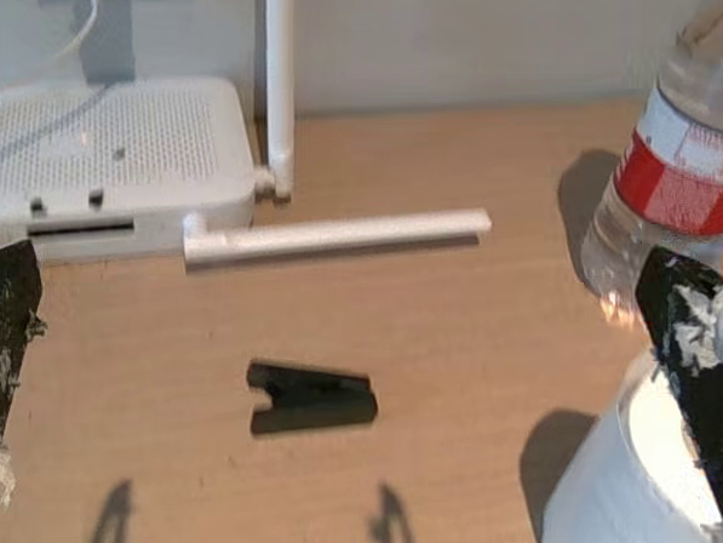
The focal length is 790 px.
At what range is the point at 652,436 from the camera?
0.270 m

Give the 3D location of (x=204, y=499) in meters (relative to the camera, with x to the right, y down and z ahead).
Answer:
(-0.071, 0.103, 0.347)

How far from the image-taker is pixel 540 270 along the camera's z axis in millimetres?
457

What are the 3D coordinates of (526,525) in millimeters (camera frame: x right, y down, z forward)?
(70, 109, 344)

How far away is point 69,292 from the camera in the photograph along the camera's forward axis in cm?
42.8

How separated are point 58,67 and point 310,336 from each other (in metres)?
0.229

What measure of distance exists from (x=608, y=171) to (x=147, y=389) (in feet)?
1.041

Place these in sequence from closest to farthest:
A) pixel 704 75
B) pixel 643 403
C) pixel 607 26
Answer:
1. pixel 643 403
2. pixel 704 75
3. pixel 607 26

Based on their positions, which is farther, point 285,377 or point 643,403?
point 285,377

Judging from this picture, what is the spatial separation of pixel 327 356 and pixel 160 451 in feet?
0.322

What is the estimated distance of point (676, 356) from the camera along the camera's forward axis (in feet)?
0.362

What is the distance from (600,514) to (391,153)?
0.296 metres

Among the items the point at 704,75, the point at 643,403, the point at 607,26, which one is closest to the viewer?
the point at 643,403

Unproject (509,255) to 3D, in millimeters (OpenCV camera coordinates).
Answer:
(83, -9, 463)

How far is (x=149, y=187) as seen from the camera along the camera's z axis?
0.429 m

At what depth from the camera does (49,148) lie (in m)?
0.450

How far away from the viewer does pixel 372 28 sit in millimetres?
499

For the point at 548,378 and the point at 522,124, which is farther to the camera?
the point at 522,124

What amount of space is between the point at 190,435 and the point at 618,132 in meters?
0.350

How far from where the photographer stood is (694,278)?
4.36 inches

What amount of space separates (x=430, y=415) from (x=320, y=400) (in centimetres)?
5.4

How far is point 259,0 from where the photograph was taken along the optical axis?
0.466 meters
